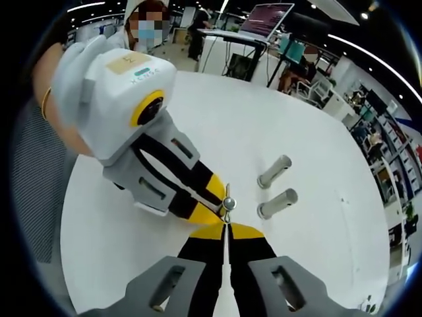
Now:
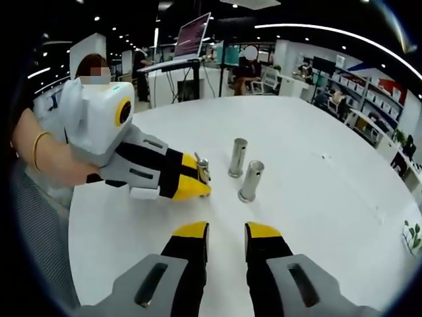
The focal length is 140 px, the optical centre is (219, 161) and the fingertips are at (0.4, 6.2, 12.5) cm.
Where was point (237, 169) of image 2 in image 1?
[268, 181]
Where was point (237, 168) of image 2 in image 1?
[268, 181]
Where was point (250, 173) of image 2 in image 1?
[282, 199]
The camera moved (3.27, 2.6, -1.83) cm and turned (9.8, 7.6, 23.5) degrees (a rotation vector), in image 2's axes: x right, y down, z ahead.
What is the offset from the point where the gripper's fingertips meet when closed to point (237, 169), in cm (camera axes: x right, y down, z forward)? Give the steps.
Match in image 1: (268, 181)
Lens distortion: too large to triangulate
Estimated depth ≈ 22.4 cm
Right of the camera = (x - centre x) × depth / focal length = (237 - 219) × 22.4 / 140 = 2.9 cm
Down from the camera = (y - centre y) × depth / focal length = (169 - 161) × 22.4 / 140 = 1.3 cm
Offset = (right, down, depth) - fingertips = (2.9, 1.3, 22.4) - (0.4, 6.2, 12.5) = (2.5, -4.9, 9.9) cm
Between the fingers? no
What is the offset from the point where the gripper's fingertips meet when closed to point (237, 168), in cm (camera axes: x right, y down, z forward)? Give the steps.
Match in image 1: (268, 181)
Lens distortion: too large to triangulate
Estimated depth ≈ 22.3 cm
Right of the camera = (x - centre x) × depth / focal length = (237 - 219) × 22.3 / 140 = 2.9 cm
Down from the camera = (y - centre y) × depth / focal length = (168 - 161) × 22.3 / 140 = 1.1 cm
Offset = (right, down, depth) - fingertips = (2.9, 1.1, 22.3) - (0.4, 6.2, 12.5) = (2.5, -5.1, 9.8) cm
Between the fingers? no
